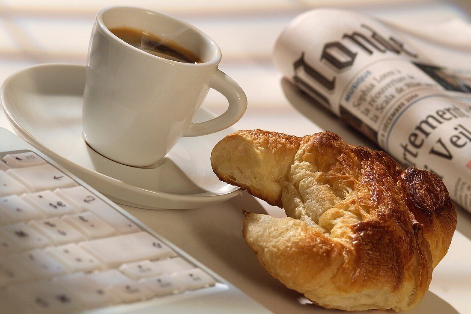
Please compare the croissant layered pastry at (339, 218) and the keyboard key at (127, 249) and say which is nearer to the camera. the keyboard key
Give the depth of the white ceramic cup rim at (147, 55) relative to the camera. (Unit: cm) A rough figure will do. 39 cm
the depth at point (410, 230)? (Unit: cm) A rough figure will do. 37 cm
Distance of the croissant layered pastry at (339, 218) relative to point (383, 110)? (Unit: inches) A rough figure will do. 8 in
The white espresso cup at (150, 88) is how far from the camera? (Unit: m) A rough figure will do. 0.40 m
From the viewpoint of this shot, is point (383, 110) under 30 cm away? no
